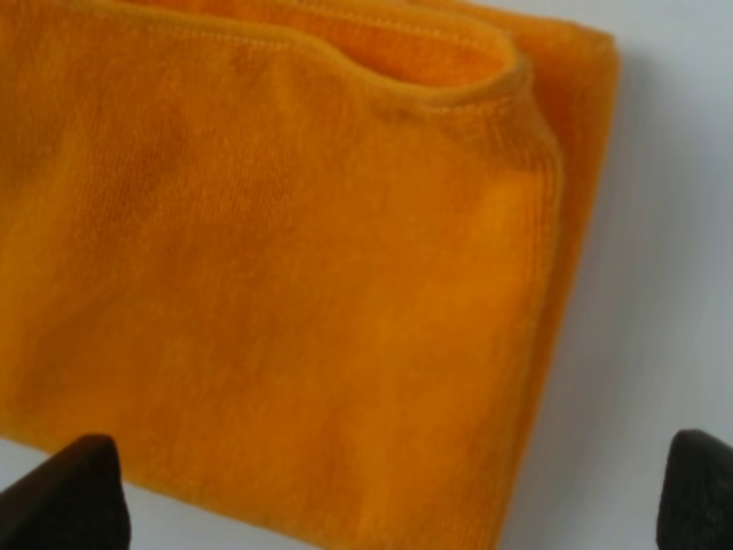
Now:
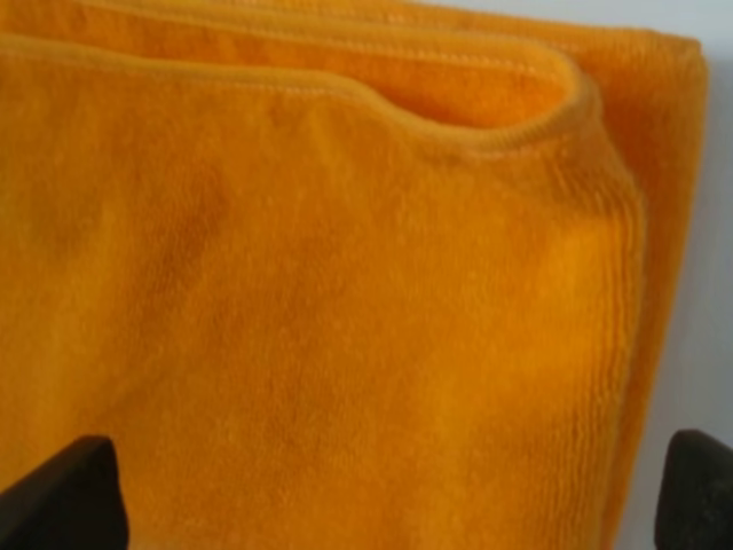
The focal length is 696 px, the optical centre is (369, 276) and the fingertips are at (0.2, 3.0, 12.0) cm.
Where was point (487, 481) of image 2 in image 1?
[417, 396]
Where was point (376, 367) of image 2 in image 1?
[320, 298]
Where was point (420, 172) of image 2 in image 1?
[372, 125]
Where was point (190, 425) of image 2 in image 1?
[139, 345]
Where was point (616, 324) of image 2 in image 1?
[534, 262]
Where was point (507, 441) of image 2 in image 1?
[437, 361]
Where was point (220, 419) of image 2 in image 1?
[169, 341]
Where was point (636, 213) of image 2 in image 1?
[555, 168]
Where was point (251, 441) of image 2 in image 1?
[198, 362]
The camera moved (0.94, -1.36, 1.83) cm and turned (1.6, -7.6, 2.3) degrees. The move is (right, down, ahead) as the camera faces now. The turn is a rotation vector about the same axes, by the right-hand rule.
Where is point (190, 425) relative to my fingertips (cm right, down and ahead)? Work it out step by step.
In image 1: (139, 345)
Lens distortion: small
Corrected for the turn = (139, 345) rotated by (-1.6, 7.6, -2.3) degrees = (240, 369)
Parallax in y = 369 - 425 = -56 px
Pixels from centre = 369 - 276 = 93 px
Depth = (focal length × move down - pixels from centre × move ahead) / parallax = (696 × (-1.36) - 93 × 1.83) / (-56) = (-946.56 - 170.19) / (-56) = -1116.75 / (-56) = 19.9 cm
Right of the camera = (x - centre x) × depth / focal length = (190 - 369) × 19.9 / 696 = -5.1 cm
Down from the camera = (y - centre y) × depth / focal length = (425 - 276) × 19.9 / 696 = 4.3 cm
From the fingertips = (right, down, depth) - fingertips = (-5.1, 4.3, 19.9) - (0.2, 3.0, 12.0) = (-5.3, 1.3, 7.9) cm
Between the fingers? no
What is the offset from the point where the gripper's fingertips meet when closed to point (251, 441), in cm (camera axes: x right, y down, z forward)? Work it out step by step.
In image 1: (198, 362)
Lens distortion: small
Corrected for the turn = (198, 362) rotated by (-1.6, 7.6, -2.3) degrees = (297, 384)
Parallax in y = 384 - 441 = -57 px
Pixels from centre = 384 - 276 = 108 px
Depth = (focal length × move down - pixels from centre × move ahead) / parallax = (696 × (-1.36) - 108 × 1.83) / (-57) = (-946.56 - 197.64) / (-57) = -1144.2 / (-57) = 20.1 cm
Right of the camera = (x - centre x) × depth / focal length = (251 - 369) × 20.1 / 696 = -3.4 cm
Down from the camera = (y - centre y) × depth / focal length = (441 - 276) × 20.1 / 696 = 4.8 cm
From the fingertips = (right, down, depth) - fingertips = (-3.4, 4.8, 20.1) - (0.2, 3.0, 12.0) = (-3.6, 1.8, 8.1) cm
Between the fingers? no
